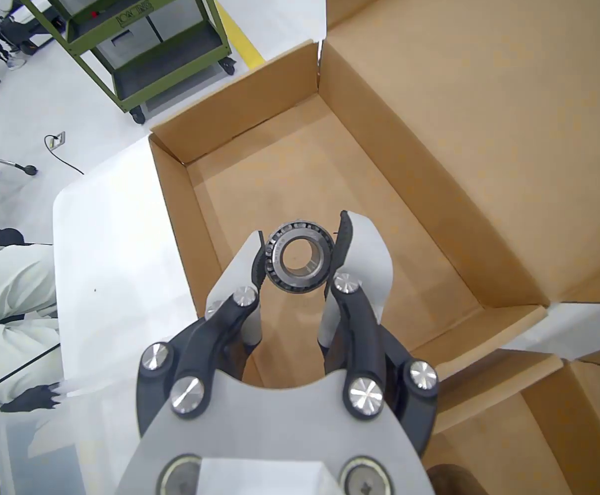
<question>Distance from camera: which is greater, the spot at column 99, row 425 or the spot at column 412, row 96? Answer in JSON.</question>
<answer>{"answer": "spot at column 99, row 425"}</answer>
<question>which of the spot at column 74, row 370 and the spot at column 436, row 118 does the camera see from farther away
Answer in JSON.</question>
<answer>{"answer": "spot at column 74, row 370"}</answer>
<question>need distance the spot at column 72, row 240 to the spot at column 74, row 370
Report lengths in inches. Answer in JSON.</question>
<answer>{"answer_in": 6.8}</answer>
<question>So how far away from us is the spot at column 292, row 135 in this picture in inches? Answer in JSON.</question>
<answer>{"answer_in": 10.9}</answer>
